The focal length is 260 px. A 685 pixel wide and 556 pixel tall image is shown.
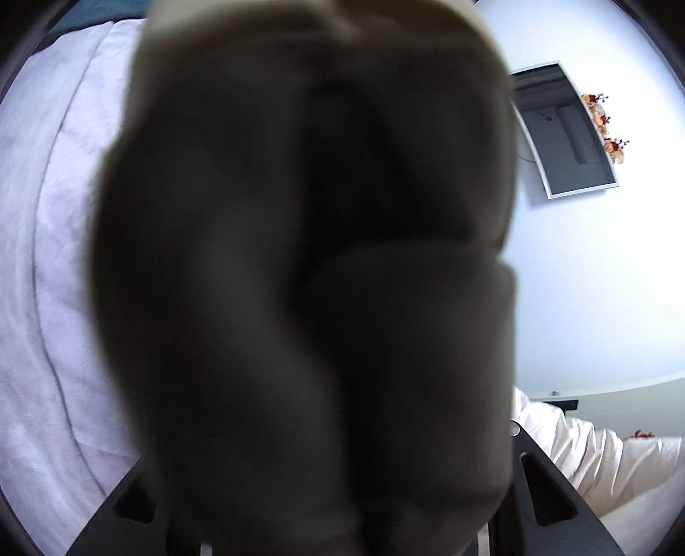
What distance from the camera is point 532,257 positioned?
1.165 meters

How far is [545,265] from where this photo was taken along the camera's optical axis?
1125 mm

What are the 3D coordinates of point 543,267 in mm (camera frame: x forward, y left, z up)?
(1134, -1074, 132)

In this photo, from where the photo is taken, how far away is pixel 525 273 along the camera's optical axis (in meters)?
1.210

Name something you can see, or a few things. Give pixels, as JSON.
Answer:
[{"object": "white pillow", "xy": [600, 461]}]

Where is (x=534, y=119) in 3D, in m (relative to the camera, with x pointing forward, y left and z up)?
(0.928, -1.032, 0.935)

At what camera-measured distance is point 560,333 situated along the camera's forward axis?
1.120 m

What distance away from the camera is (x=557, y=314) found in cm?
112.1

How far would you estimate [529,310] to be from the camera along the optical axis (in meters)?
1.229

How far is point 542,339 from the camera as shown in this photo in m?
1.197

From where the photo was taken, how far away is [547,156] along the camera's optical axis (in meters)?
0.958
